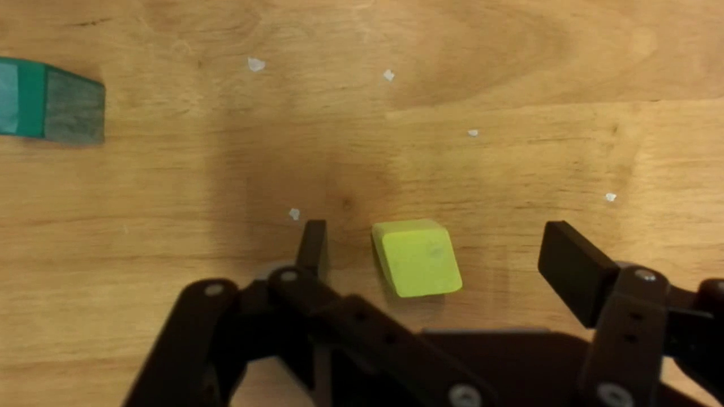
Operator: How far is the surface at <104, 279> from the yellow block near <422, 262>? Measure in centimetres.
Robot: 15.4
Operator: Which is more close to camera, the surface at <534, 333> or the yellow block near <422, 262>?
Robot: surface at <534, 333>
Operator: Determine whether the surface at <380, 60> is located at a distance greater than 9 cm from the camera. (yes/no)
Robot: Yes.
